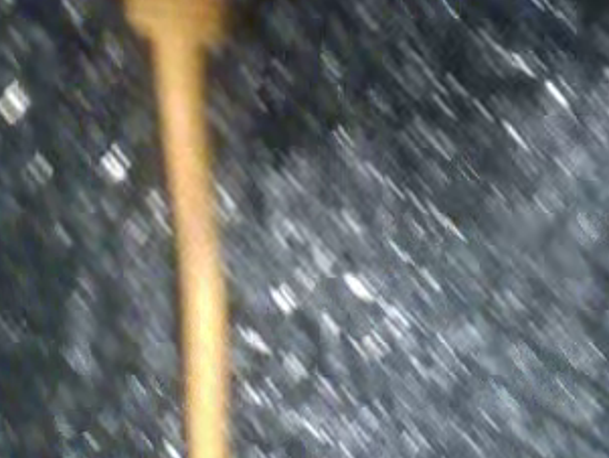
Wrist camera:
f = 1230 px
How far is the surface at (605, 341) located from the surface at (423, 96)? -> Approx. 0.061 meters.
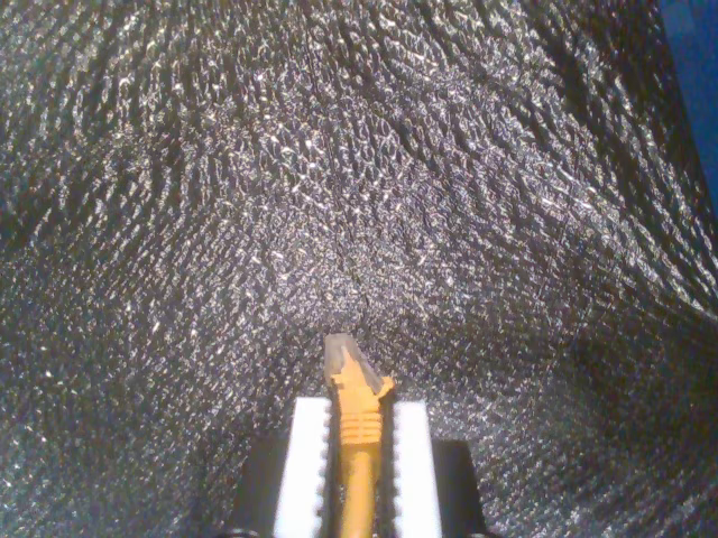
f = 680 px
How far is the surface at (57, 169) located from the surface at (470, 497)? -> Approx. 0.308 meters.
